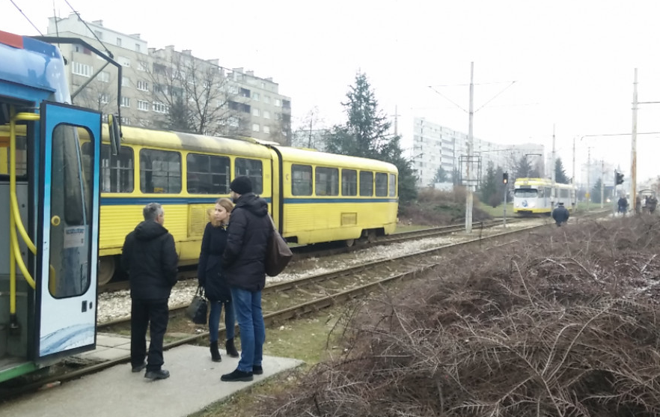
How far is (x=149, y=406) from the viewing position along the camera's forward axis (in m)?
4.89

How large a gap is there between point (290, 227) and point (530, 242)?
681 centimetres

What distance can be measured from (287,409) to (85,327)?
244cm

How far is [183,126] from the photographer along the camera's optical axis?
29.1 m

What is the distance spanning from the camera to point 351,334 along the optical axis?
5.16 metres

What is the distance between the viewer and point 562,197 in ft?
169

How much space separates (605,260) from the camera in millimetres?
6527

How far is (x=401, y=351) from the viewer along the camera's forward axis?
4110 mm

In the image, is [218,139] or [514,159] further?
[514,159]

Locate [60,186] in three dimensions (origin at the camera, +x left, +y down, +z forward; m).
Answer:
(2.25, -0.18, 5.19)

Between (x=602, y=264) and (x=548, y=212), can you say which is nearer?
(x=602, y=264)

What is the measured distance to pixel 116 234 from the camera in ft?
34.9

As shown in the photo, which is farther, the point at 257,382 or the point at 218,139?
the point at 218,139

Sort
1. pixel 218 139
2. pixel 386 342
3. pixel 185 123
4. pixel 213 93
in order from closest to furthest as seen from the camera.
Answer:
1. pixel 386 342
2. pixel 218 139
3. pixel 185 123
4. pixel 213 93

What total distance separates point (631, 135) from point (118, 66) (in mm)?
30043

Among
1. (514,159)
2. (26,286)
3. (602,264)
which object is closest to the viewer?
(26,286)

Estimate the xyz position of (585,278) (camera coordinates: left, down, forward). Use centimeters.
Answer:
(-214, 59, 518)

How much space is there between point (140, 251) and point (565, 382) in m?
3.80

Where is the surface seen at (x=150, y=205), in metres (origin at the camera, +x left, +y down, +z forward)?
(1.66, -0.03, 5.74)

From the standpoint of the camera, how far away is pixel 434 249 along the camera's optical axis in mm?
18266

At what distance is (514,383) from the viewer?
3.39 metres

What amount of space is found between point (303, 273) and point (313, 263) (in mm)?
1775

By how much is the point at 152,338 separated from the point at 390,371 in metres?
2.57
